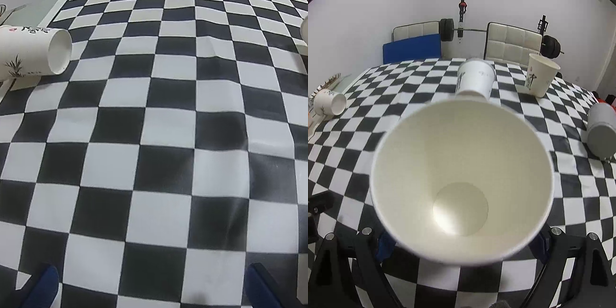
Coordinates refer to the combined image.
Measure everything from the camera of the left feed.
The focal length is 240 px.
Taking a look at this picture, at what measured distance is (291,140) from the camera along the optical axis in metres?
0.192

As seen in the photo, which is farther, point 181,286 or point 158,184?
point 158,184

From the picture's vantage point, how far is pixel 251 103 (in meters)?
0.213

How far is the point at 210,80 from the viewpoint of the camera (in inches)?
9.04

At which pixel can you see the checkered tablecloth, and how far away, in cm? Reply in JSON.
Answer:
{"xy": [149, 165], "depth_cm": 19.1}

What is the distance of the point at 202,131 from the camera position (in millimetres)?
202

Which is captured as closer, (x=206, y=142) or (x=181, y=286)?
(x=181, y=286)

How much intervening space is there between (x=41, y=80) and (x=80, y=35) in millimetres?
89

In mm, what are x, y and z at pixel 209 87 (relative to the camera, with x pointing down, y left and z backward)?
(-65, -53, -225)

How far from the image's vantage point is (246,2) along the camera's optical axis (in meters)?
0.315

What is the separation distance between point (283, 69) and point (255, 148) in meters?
0.122

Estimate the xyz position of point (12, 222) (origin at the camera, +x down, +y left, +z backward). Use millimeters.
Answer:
(55, 125, -179)

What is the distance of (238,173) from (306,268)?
94mm

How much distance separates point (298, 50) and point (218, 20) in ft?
0.364

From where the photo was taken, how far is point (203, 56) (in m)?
0.248

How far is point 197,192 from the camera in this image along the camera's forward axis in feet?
0.582

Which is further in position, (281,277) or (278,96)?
(278,96)

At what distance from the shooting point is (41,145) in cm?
21.2
